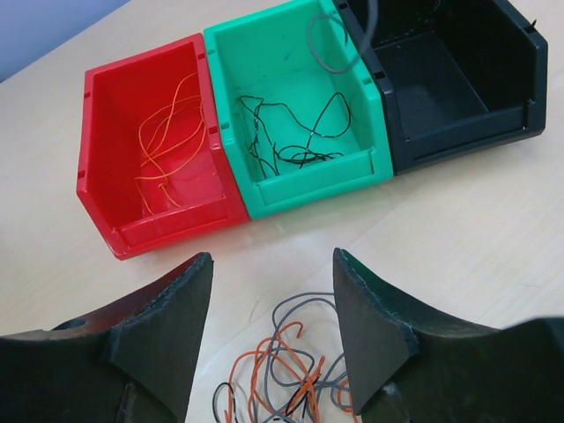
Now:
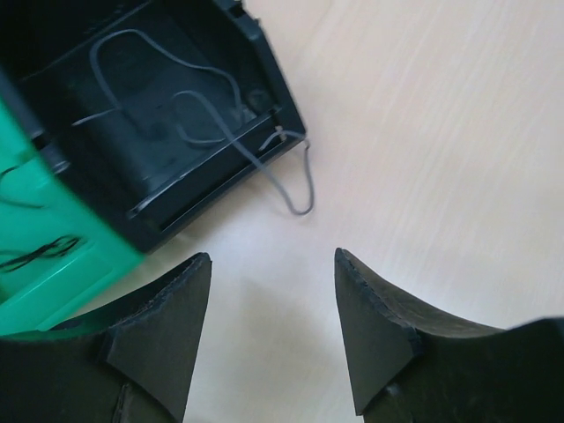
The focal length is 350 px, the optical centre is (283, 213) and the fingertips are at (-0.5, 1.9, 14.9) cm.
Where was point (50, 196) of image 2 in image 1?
[373, 106]
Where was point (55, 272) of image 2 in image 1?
[343, 159]
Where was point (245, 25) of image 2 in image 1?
[534, 38]
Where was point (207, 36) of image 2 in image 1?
[481, 53]
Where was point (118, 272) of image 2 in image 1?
[376, 177]
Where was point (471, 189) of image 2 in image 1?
out of view
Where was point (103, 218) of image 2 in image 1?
[389, 133]
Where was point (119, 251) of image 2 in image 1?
[385, 162]
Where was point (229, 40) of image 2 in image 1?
[507, 53]
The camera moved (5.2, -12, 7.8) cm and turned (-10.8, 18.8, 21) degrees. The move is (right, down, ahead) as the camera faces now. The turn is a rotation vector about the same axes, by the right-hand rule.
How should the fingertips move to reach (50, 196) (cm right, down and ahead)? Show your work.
Match in image 1: (373, 106)
Lens distortion: small
Corrected for the turn = (373, 106) rotated by (10.8, -18.8, -21) degrees = (201, 25)
Disparity in y = 25 - 196 = -171 px
Pixels from centre = 25 - 213 = -188 px
Depth = (focal length * move down - pixels from centre * move ahead) / disparity = (350 * (-12) - (-188) * 7.8) / (-171) = (-4200 - (-1466.4)) / (-171) = -2733.6 / (-171) = 16.0 cm
Right of the camera: about -10.8 cm
Down from the camera: about -0.8 cm
Offset = (right, down, depth) - fingertips = (-10.8, -0.8, 16.0) - (-0.5, 1.9, 14.9) = (-10.3, -2.7, 1.1) cm
Between the fingers? no
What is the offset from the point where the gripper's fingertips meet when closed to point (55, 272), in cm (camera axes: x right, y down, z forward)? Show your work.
Match in image 1: (343, 159)
Lens distortion: small
Corrected for the turn = (343, 159) rotated by (10.8, -18.8, -21) degrees = (192, 91)
Disparity in y = 91 - 272 = -181 px
Pixels from centre = 91 - 213 = -122 px
Depth = (focal length * move down - pixels from centre * move ahead) / disparity = (350 * (-12) - (-122) * 7.8) / (-181) = (-4200 - (-951.6)) / (-181) = -3248.4 / (-181) = 17.9 cm
Right of the camera: about -11.8 cm
Down from the camera: about 3.1 cm
Offset = (right, down, depth) - fingertips = (-11.8, 3.1, 17.9) - (-0.5, 1.9, 14.9) = (-11.3, 1.2, 3.0) cm
Between the fingers? no
